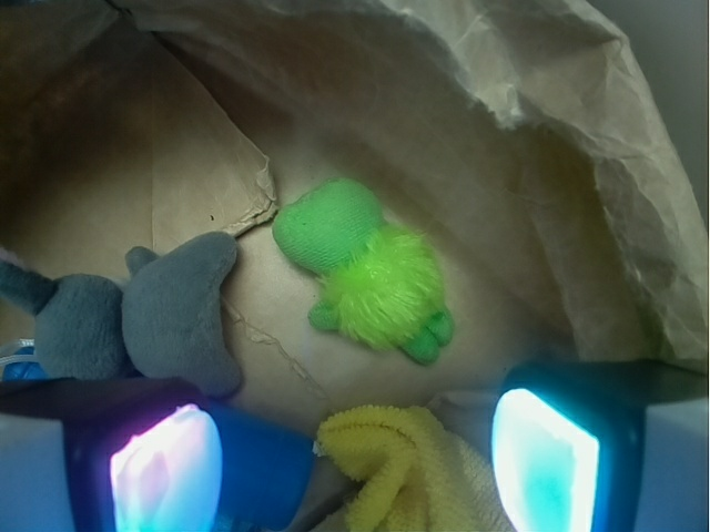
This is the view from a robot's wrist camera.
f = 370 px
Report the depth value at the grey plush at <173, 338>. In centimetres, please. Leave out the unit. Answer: 11.2
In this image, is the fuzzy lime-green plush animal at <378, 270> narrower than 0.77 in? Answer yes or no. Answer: no
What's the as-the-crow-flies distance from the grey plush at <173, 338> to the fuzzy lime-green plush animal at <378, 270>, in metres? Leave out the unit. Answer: 0.068
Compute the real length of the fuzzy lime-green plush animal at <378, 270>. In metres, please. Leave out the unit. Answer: 0.061
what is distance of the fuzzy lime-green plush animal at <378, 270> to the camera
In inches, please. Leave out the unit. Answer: 4.6
